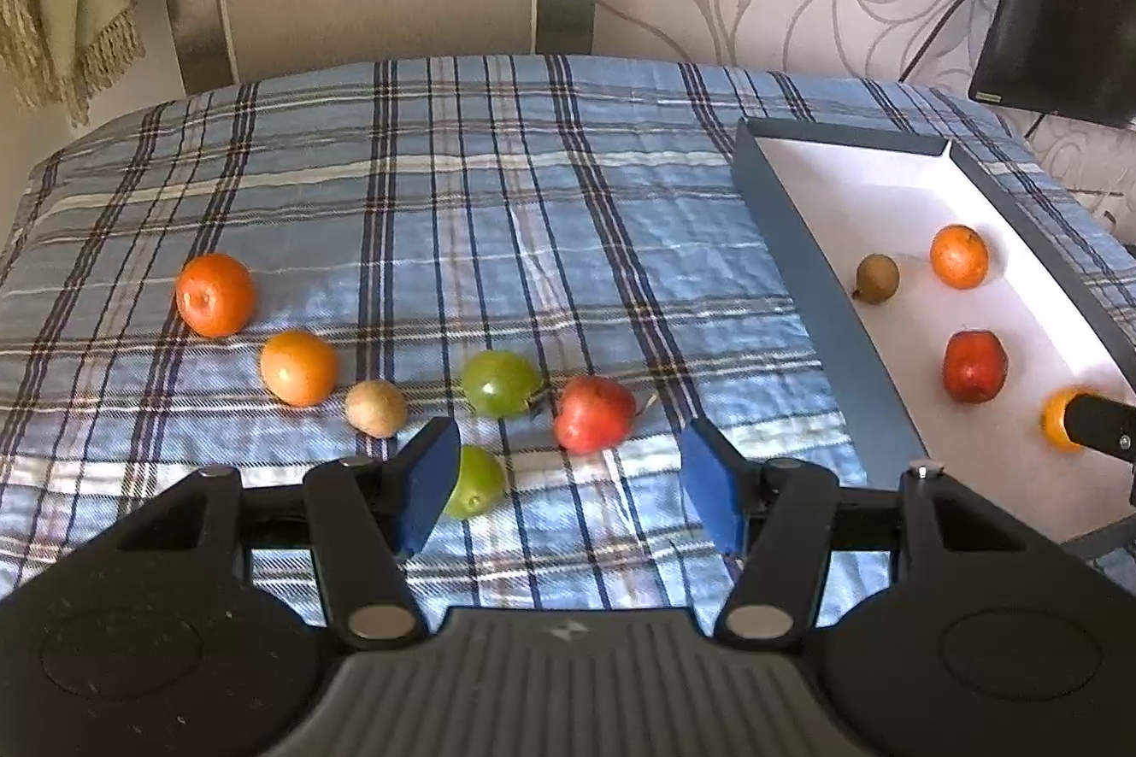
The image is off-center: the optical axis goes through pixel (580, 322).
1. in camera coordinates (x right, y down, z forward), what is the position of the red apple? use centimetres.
(0.8, 4.7, 22.7)
